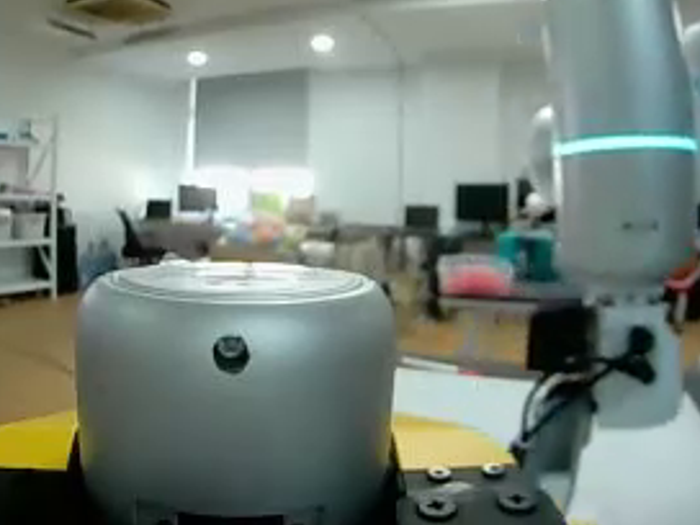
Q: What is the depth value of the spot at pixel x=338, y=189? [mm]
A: 5423
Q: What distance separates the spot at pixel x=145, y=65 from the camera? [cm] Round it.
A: 517
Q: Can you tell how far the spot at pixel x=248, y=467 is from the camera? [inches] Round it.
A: 3
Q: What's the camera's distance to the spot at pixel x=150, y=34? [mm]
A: 4564
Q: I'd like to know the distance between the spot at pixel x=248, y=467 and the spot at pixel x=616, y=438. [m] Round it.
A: 0.67
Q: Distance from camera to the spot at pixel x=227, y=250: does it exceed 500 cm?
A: No
